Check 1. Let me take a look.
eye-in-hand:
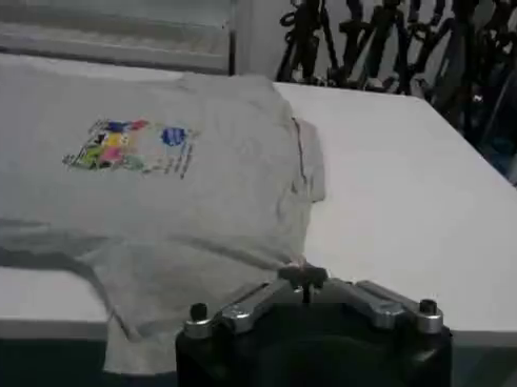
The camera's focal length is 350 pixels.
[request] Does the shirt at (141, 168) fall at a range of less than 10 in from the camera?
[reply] No
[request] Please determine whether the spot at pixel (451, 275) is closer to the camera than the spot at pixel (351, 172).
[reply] Yes
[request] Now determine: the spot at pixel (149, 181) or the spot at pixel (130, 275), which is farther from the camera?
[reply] The spot at pixel (149, 181) is farther.
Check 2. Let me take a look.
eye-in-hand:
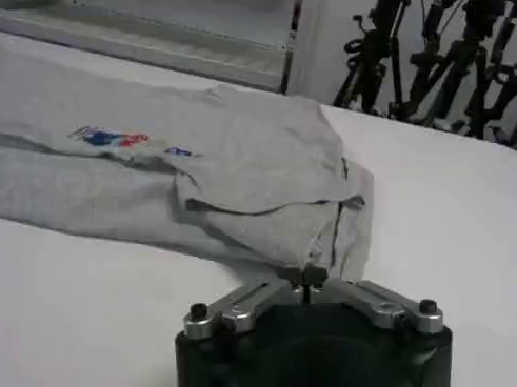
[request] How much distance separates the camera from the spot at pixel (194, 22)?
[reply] The spot at pixel (194, 22) sits about 51.8 in away.
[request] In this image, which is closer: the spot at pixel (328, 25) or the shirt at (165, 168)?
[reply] the shirt at (165, 168)
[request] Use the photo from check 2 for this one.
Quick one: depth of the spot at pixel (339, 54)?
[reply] 50.9 in, roughly.
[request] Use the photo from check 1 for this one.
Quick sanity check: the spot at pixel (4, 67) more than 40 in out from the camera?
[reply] No
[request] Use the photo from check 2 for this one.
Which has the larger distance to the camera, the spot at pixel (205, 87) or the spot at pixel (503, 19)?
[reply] The spot at pixel (503, 19), I'd say.
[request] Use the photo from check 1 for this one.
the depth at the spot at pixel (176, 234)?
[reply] Maybe 13.8 in.
